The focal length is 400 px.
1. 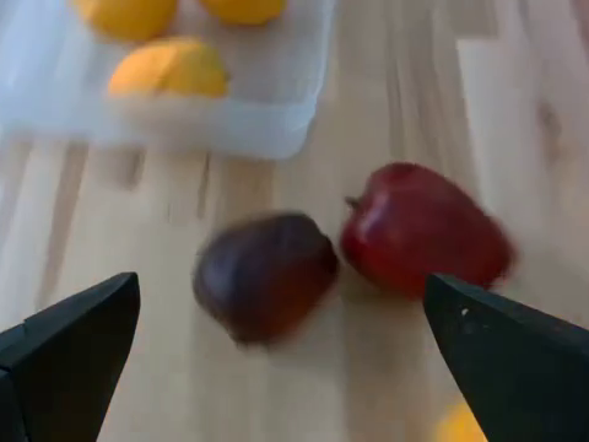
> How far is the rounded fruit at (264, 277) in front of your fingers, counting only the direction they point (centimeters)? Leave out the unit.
6.9
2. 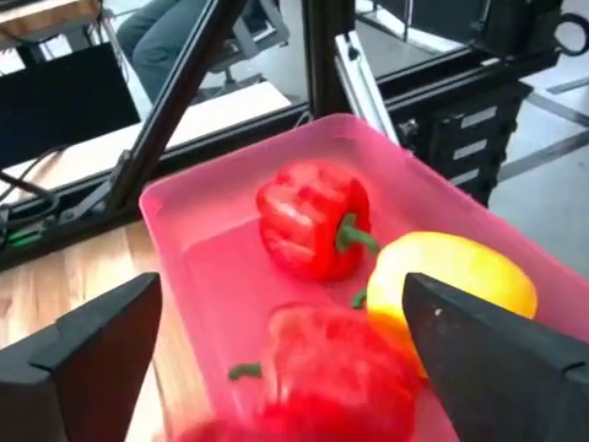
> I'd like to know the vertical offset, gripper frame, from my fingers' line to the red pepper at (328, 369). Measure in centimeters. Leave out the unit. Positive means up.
-6.7
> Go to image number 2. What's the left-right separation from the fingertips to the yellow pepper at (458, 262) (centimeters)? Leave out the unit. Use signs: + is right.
+9.7
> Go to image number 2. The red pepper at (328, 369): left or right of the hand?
right
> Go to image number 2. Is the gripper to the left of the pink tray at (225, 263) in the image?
no
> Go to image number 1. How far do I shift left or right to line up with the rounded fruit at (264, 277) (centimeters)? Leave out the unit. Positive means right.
-0.4
